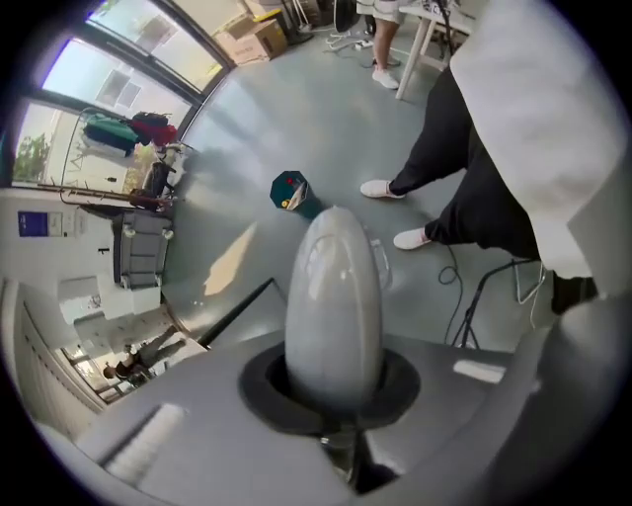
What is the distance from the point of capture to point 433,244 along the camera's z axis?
84.2 centimetres

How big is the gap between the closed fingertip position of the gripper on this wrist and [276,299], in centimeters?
110.2

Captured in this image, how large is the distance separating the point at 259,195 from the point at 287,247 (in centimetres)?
49.6

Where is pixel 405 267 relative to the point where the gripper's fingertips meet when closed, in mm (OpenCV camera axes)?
(556, 54, 777)

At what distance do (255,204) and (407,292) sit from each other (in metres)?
1.302

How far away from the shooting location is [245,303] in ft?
2.421

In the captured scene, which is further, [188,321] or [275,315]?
[188,321]

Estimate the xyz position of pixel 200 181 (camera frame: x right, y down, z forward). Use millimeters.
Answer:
(-1297, -767, 1302)

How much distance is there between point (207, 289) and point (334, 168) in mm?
1639

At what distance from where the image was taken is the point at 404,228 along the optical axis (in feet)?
2.888

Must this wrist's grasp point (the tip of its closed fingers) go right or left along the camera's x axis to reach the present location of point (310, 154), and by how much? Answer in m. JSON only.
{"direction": "left", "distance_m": 0.068}

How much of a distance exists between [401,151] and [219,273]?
5.939ft

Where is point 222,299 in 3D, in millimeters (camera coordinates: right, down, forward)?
(-936, 480, 1269)

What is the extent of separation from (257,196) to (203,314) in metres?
1.451

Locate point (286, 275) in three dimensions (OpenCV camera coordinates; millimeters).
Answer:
(-235, 181, 1079)

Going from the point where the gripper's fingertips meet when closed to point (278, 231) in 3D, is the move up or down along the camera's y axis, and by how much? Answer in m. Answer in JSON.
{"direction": "up", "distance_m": 0.196}

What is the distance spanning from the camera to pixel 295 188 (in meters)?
0.855

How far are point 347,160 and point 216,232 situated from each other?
50.65 inches

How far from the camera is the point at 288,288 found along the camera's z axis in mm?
1079

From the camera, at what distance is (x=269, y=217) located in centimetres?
109.5

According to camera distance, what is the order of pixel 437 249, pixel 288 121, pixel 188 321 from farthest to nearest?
1. pixel 188 321
2. pixel 288 121
3. pixel 437 249

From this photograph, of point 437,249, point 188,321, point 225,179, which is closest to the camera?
point 437,249

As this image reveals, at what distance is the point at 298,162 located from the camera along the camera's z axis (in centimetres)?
101.9

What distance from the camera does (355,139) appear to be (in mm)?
912

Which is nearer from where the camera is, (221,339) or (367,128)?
(367,128)

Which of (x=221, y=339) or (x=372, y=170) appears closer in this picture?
(x=372, y=170)

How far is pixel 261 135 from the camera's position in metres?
1.090
